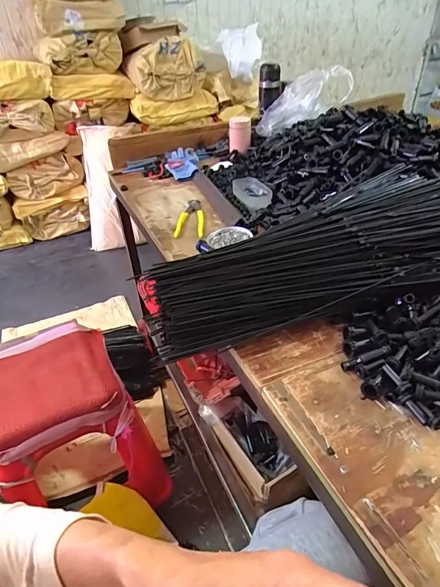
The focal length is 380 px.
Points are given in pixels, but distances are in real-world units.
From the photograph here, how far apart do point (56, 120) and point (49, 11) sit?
0.45 meters

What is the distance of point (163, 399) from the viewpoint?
1342mm

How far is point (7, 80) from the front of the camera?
1.81 meters

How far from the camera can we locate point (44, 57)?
71.99 inches

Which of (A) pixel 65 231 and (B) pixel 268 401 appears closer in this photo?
(B) pixel 268 401

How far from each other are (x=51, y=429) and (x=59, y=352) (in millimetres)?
189

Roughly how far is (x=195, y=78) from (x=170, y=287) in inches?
67.35

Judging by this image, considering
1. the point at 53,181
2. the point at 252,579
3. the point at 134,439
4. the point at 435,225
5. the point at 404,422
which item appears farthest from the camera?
the point at 53,181

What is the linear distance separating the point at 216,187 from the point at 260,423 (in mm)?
639

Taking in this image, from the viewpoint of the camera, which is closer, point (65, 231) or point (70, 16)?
point (70, 16)

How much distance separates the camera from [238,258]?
545 millimetres

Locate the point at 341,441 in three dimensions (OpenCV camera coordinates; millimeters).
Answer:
(135, 164, 421)

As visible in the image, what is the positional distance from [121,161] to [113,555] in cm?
105.8

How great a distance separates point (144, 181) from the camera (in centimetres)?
103.4

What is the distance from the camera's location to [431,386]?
44.0cm

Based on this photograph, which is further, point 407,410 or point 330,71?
point 330,71

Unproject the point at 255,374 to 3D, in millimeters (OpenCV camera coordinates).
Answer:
(47, 107, 502)

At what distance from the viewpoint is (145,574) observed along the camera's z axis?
0.23 m

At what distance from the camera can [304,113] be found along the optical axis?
1.03 meters

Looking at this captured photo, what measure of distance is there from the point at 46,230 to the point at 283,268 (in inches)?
77.75

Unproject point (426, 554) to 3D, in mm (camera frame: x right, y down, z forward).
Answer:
(180, 228, 332)

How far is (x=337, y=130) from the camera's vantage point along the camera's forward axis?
90.8cm

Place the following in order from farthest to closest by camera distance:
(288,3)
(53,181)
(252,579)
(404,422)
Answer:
(288,3) > (53,181) > (404,422) > (252,579)
